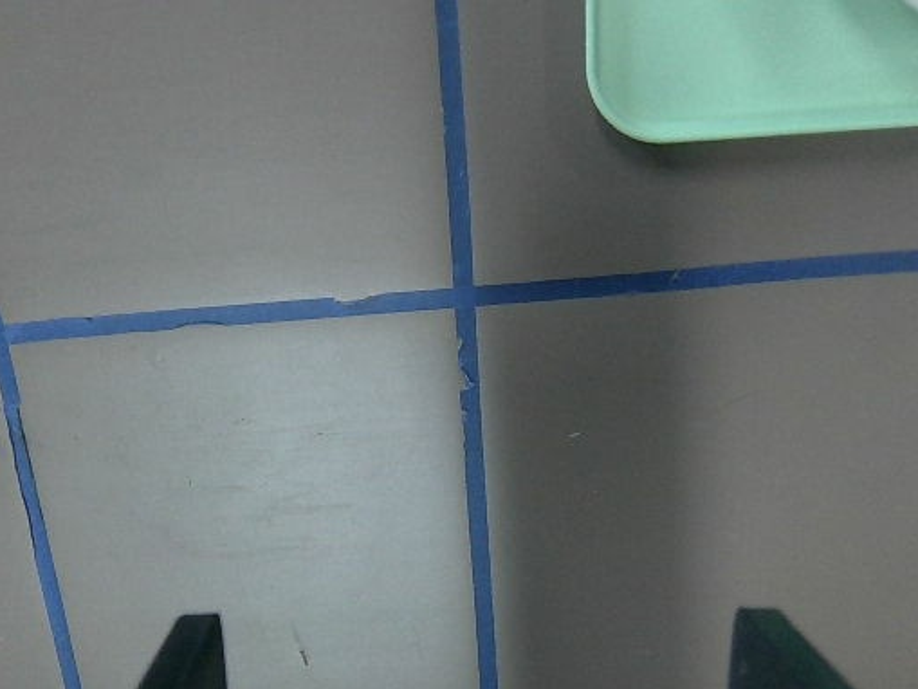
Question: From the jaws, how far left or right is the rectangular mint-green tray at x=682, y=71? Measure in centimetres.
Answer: Right 10.2 centimetres.

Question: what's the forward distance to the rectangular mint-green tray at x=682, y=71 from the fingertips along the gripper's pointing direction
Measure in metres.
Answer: 0.254 metres.

